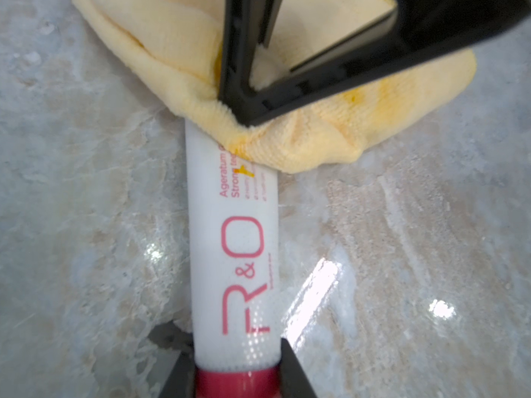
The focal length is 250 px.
up-down alignment to the white plastic toothpaste tube at x=231, y=185, tool frame (cm; positive means down):
-5.3
the yellow cloth at x=153, y=16 vertical offset from gripper line, tool frame (cm; positive means down):
-10.3
the yellow cloth at x=153, y=16 left or right of hand:
left
the white plastic toothpaste tube at x=231, y=185 depth estimate (cm):
8.9
the yellow cloth at x=153, y=16 range from camera (cm):
9.6
